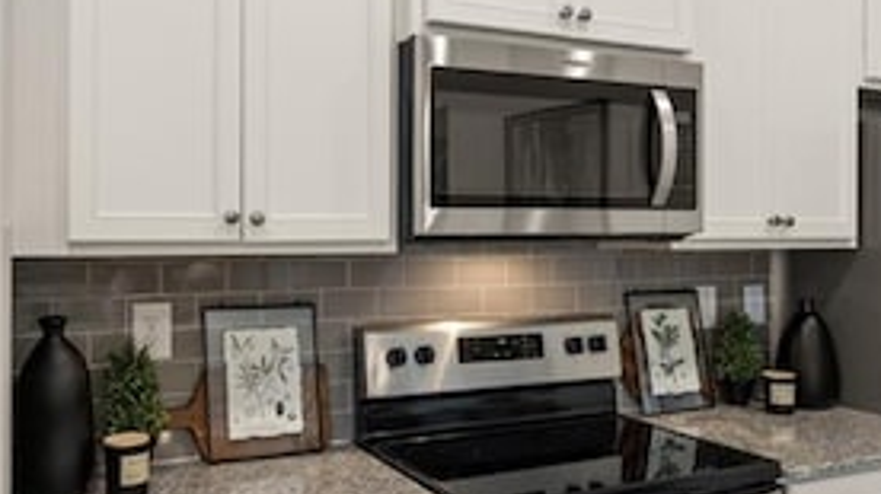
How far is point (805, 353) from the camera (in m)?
2.643
